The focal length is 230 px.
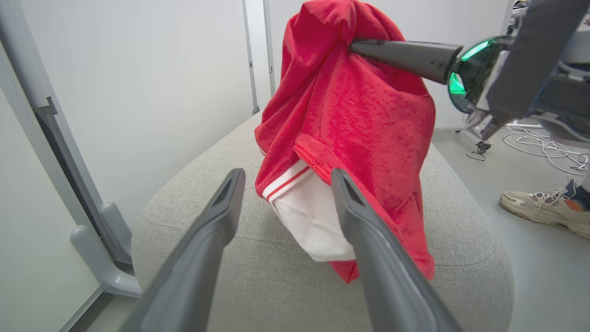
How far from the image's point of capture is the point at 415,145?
15.9cm

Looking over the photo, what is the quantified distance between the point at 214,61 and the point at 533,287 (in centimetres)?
126.2

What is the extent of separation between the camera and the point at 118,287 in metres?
0.514

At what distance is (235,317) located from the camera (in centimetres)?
31.0

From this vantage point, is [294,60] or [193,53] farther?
[193,53]

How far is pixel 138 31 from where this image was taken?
58.9cm

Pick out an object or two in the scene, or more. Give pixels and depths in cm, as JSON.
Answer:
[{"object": "seat", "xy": [258, 258], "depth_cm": 27.6}, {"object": "garment", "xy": [350, 115], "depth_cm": 16.9}]

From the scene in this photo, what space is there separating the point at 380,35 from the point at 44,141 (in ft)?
1.917

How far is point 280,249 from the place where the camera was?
0.273 metres

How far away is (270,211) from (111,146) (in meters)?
0.485

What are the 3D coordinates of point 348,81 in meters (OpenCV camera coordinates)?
(0.043, -0.060, 0.176)

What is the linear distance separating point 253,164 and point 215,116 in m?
0.698

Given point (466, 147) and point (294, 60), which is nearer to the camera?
point (294, 60)

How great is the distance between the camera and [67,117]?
440mm

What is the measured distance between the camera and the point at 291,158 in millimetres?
199

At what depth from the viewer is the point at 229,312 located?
0.308m

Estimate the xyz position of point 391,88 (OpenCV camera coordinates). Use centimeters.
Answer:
(7.0, -5.0, 16.0)

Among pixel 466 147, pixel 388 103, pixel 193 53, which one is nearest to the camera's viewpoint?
pixel 388 103
